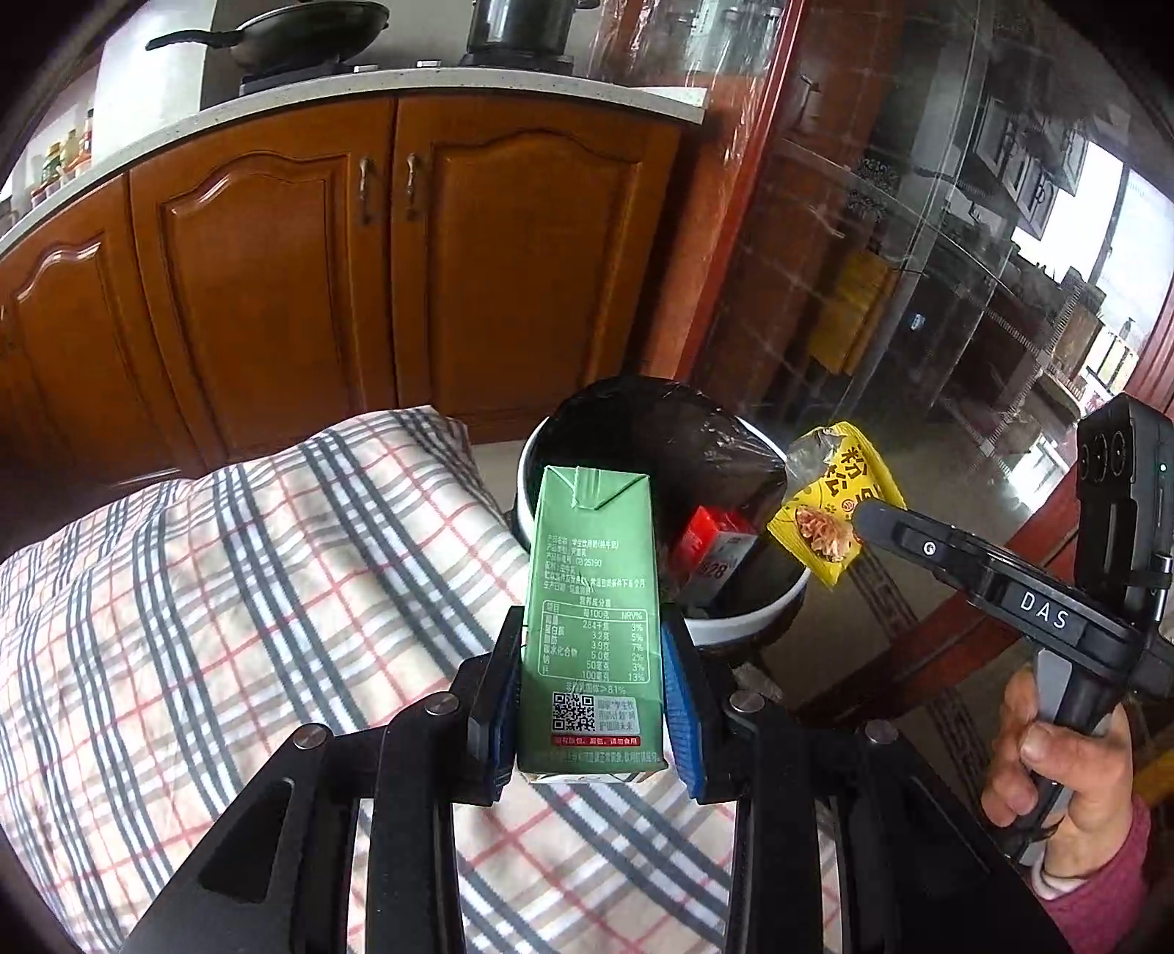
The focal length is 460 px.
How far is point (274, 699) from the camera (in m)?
0.166
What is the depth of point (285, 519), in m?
0.231
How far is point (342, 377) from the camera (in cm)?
69.3
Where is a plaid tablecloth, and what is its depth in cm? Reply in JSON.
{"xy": [219, 587], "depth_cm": 19.2}
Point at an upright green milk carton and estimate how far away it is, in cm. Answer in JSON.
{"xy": [591, 630], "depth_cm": 10.2}
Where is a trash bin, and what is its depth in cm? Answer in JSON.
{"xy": [742, 624], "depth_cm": 22.0}
